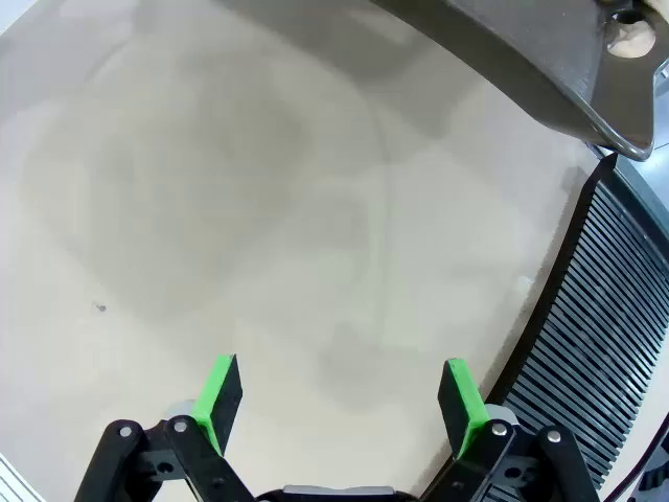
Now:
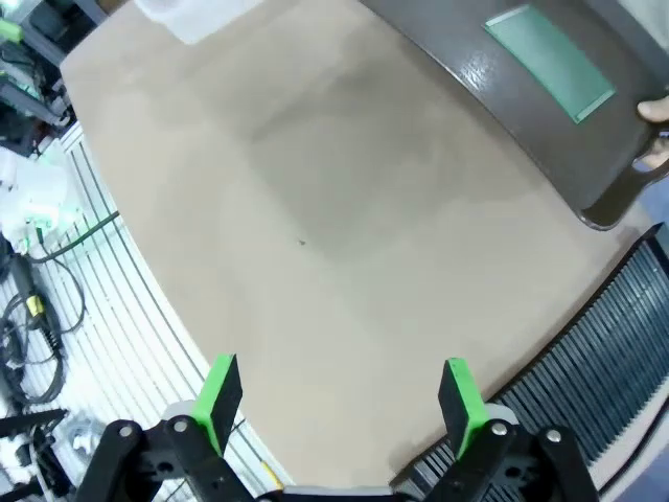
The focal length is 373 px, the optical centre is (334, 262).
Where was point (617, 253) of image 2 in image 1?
[567, 205]
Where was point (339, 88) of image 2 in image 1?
[126, 63]
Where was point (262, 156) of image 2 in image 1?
[33, 186]
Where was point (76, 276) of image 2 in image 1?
out of view
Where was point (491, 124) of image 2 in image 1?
[353, 63]
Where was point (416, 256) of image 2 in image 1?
[274, 285]
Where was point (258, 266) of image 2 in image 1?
[54, 353]
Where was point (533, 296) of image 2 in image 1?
[472, 297]
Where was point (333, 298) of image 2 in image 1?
[165, 381]
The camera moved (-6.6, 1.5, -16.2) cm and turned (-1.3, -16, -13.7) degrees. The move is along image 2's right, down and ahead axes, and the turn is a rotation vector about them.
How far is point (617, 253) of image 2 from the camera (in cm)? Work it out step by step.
In image 1: (567, 205)
Lens distortion: too large to triangulate
Depth ~ 39.8 cm
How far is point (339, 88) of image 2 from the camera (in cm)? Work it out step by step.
In image 1: (126, 63)
Lens distortion: too large to triangulate
Depth ~ 45.7 cm
